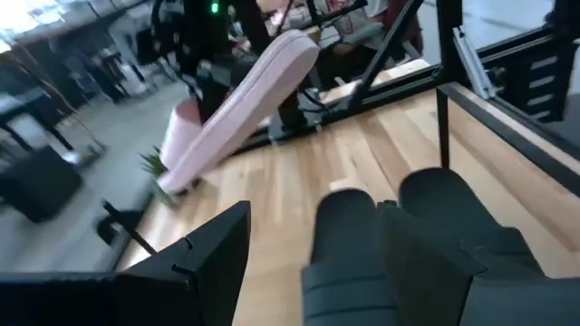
Prompt: Exercise: find the lateral displacement from the fingertips to the lifted pink slide at 237,108. [mm] Digits only. Count left as positive.
Response: +59

Prompt: How far is the lifted pink slide at 237,108 beyond where the jaws currently end, along the gripper axis? [mm] Digits only.
Response: 166

